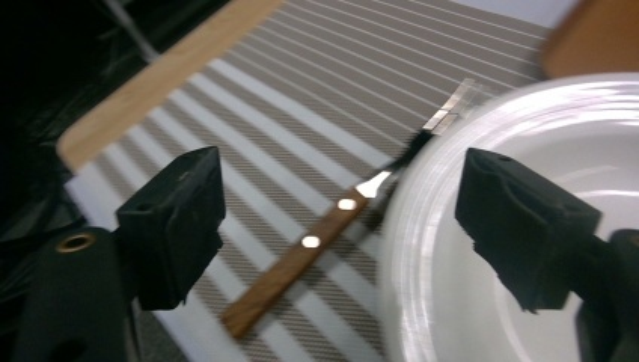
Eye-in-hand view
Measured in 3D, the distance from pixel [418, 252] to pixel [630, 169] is 0.111 meters.
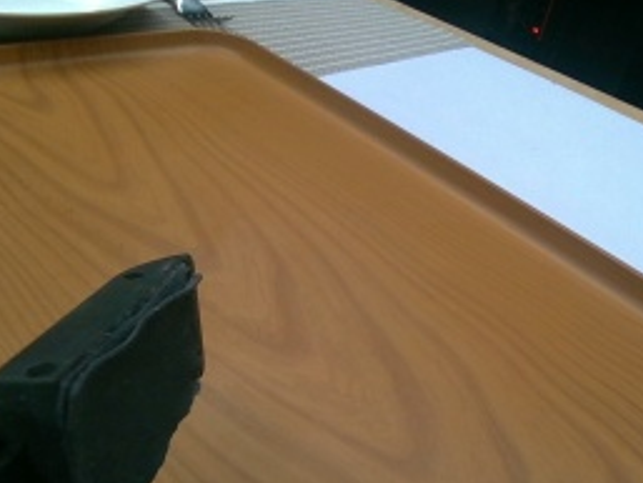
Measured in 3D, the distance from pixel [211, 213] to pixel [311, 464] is 0.119 meters.
